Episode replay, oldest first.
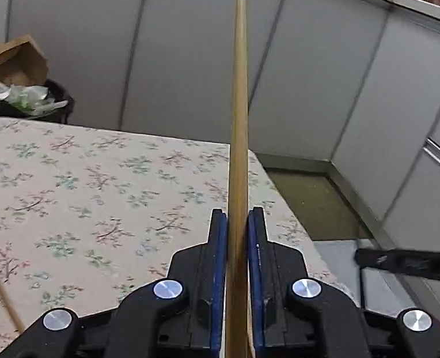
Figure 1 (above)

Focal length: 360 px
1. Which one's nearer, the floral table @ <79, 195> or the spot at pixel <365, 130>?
the floral table @ <79, 195>
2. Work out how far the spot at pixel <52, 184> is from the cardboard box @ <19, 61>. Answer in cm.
50.2 centimetres
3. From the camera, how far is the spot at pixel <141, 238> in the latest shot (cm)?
47.7 centimetres
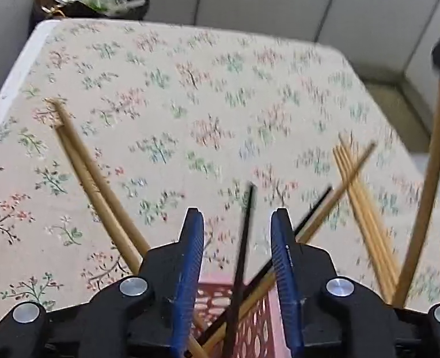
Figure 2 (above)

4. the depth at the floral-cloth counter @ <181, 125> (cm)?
44.6 centimetres
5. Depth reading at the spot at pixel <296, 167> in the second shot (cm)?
44.0 centimetres
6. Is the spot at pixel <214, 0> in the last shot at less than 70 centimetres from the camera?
no
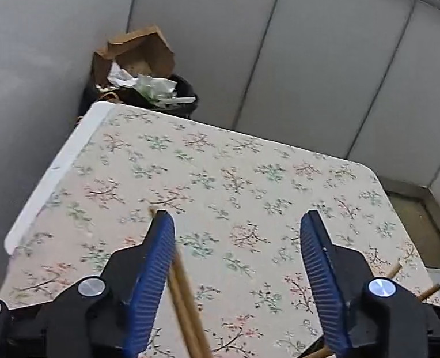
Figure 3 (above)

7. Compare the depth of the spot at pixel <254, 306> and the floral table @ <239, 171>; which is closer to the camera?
the spot at pixel <254, 306>
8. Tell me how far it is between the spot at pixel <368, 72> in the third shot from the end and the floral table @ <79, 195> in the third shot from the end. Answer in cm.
108.0 centimetres
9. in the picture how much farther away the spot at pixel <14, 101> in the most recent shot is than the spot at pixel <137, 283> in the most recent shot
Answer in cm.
41.0 centimetres
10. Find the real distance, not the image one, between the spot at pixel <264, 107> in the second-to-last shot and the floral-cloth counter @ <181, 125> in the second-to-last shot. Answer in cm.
13.2 centimetres
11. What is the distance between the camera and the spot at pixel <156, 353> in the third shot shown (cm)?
31.8 centimetres
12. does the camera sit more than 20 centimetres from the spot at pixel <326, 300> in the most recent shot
no
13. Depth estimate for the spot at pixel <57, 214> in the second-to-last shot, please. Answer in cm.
33.0 centimetres
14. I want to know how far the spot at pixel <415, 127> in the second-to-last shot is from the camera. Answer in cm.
112.7 centimetres
